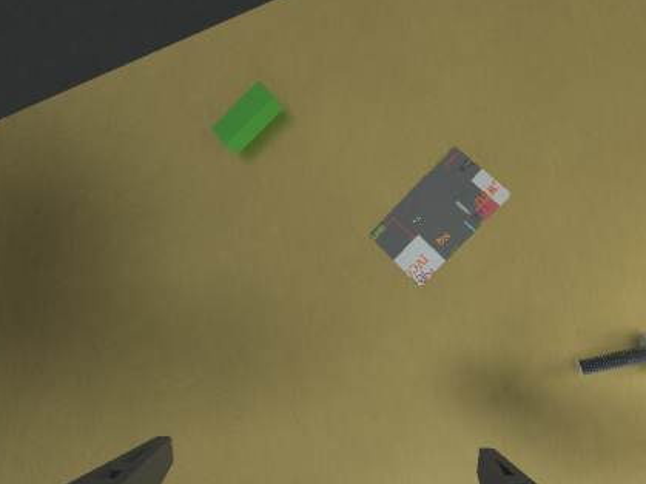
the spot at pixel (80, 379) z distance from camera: 405 mm
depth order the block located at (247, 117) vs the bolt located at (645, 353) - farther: the block
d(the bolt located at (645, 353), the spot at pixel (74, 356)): 439 mm
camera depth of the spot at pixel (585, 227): 262 mm
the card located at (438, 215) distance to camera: 302 mm
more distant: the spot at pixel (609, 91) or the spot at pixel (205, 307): the spot at pixel (205, 307)
